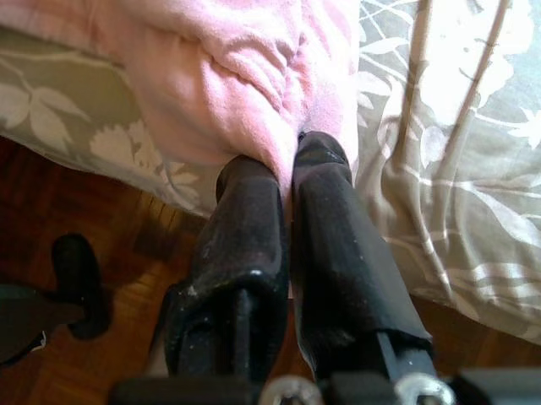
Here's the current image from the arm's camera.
what's the real distance point (87, 240) to the leaf-patterned bed sheet @ (447, 170)
A rough figure will do.

65 centimeters

How far back from the lens is point (87, 240)? A rough figure will do.

66 centimeters

Please tell me the depth of the leaf-patterned bed sheet @ (447, 170) as seen from the camera. A rough figure will do.

25 centimeters

depth check: point (51, 83) vs point (221, 45), which is farther

point (51, 83)

Now determine: point (136, 353) or point (452, 126), which is farther from the camera?

point (136, 353)

